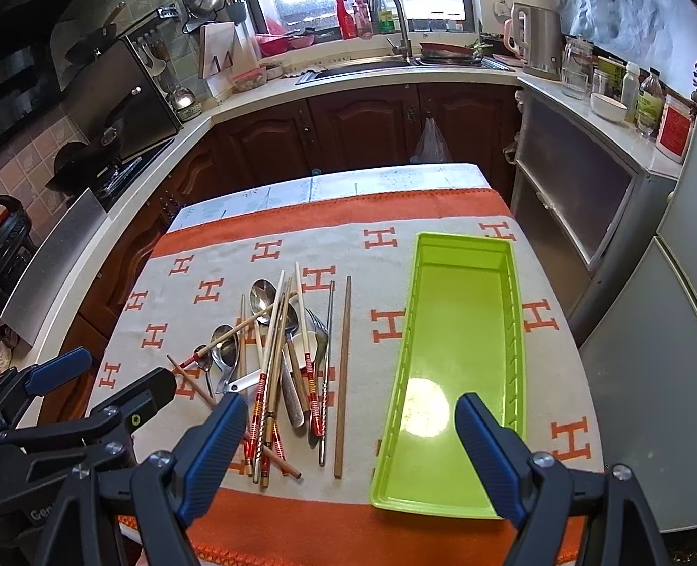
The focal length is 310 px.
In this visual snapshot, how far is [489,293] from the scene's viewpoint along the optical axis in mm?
345

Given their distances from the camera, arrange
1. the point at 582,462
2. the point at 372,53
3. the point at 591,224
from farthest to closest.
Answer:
the point at 372,53, the point at 591,224, the point at 582,462

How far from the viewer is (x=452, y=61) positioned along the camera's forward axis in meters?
0.90

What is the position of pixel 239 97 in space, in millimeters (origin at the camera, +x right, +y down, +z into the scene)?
(-428, -752, 1015)

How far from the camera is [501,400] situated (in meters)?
0.26

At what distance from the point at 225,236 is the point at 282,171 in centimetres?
67.3

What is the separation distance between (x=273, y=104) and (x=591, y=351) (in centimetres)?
122.8

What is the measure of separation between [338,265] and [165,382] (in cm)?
30.7

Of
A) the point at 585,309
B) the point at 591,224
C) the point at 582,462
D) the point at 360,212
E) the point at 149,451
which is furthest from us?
the point at 585,309

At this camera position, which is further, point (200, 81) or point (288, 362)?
point (200, 81)

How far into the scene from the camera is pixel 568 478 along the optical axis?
5.7 cm

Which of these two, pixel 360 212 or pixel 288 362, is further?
pixel 360 212

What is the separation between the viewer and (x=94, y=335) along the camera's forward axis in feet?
1.48

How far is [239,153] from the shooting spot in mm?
1033

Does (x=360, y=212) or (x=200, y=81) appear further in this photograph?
(x=200, y=81)

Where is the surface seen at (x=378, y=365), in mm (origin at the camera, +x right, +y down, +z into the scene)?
(31, 86, 312)

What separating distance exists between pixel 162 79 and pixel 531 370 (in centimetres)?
144.6

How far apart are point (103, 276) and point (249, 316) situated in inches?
15.53

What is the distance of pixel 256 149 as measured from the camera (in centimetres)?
102.9

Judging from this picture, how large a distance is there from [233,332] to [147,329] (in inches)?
7.27

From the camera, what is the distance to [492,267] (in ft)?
1.19

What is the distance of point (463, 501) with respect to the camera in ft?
0.67

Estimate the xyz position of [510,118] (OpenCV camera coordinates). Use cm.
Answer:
(57.9, -61.3, 88.7)
